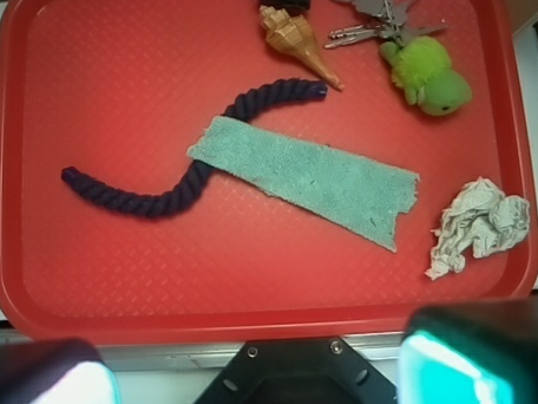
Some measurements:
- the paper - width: 66mm
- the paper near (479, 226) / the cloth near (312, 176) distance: 124mm
